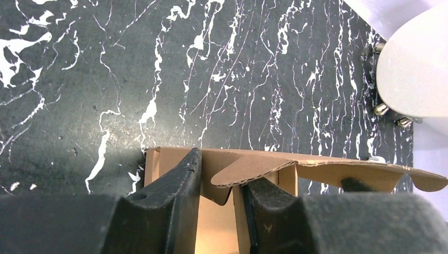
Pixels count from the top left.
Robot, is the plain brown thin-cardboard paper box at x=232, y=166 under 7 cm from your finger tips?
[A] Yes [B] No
[A]
